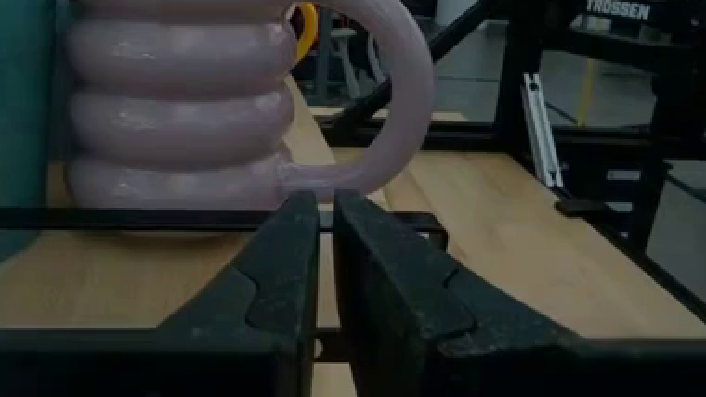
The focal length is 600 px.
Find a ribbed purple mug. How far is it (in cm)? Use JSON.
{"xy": [173, 78], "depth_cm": 19.0}
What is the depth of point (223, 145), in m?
0.199
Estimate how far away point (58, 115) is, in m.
0.215
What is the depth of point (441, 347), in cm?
5.8
